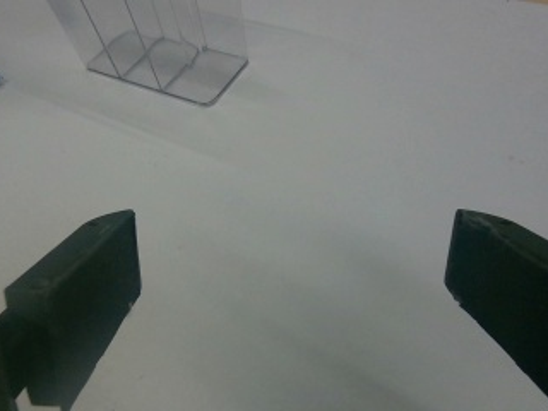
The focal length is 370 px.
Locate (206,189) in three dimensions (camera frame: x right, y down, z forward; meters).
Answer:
(-0.040, -0.010, 0.220)

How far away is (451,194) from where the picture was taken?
8.17 inches

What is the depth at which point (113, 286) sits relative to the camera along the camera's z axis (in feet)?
0.261

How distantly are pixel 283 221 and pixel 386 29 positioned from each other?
0.194 m

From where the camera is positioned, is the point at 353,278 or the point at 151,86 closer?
the point at 353,278

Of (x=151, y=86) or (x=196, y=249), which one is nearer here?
(x=196, y=249)

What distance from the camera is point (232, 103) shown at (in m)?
0.261

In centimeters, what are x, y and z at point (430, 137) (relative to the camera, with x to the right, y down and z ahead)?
(9.5, -4.1, 23.1)

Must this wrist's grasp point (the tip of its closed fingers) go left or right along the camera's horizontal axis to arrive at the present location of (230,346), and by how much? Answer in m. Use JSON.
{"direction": "left", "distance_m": 0.024}

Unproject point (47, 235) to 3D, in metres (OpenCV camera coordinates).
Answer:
(-0.131, 0.017, 0.209)

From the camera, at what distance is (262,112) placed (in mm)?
254

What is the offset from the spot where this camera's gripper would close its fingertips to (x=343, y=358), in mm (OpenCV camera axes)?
(26, 60, 51)

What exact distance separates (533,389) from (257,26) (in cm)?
30.1

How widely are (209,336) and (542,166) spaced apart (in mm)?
202

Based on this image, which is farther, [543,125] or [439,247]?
[543,125]

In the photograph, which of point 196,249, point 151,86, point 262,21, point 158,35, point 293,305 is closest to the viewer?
point 293,305

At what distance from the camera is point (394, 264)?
187 mm

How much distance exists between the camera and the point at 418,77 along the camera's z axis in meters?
0.262

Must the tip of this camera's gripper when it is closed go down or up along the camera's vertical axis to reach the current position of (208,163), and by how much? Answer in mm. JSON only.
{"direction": "up", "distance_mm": 33}

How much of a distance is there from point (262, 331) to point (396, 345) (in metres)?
0.059

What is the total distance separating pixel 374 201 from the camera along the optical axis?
208 millimetres

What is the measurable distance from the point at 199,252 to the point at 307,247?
0.057 meters

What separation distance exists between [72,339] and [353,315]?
5.23 inches

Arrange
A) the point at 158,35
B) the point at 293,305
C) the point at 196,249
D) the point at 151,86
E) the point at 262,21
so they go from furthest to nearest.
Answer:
1. the point at 262,21
2. the point at 151,86
3. the point at 158,35
4. the point at 196,249
5. the point at 293,305

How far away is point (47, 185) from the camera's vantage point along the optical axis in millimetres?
229

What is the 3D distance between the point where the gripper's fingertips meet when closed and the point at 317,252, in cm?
8.4

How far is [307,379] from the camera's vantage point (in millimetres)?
159
